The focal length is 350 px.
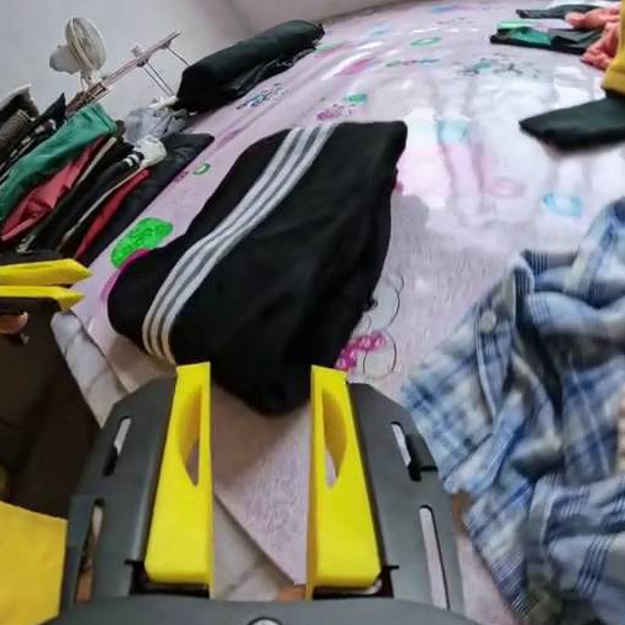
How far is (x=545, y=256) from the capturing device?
0.945 ft

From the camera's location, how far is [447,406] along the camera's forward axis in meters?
0.26

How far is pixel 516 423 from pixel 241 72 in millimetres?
1632

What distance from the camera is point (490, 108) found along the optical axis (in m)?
0.54

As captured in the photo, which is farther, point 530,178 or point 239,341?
point 530,178

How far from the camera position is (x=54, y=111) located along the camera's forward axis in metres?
0.97

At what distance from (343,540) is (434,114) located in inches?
27.92

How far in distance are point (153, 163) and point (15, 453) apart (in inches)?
100.22

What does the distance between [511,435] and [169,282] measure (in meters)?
0.35

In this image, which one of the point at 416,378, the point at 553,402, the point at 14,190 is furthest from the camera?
the point at 14,190

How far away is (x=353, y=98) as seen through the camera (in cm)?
78.6

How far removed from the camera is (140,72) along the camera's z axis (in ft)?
5.98

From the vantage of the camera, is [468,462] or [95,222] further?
[95,222]

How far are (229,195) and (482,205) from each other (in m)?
0.34

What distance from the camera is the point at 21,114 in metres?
0.87

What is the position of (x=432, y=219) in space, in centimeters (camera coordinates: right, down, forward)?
(14.8, -11.5, 41.3)

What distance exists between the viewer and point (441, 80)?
27.14 inches

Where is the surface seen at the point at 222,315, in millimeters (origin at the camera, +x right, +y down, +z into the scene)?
(-81, 2, 310)

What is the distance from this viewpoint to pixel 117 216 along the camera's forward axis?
87.1cm

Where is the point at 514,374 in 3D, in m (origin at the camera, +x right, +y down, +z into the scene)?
(0.158, 0.042, 0.247)

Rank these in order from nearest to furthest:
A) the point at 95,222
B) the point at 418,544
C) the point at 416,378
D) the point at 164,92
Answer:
the point at 418,544 → the point at 416,378 → the point at 95,222 → the point at 164,92

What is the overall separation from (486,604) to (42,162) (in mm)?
1111

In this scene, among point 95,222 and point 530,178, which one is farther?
point 95,222
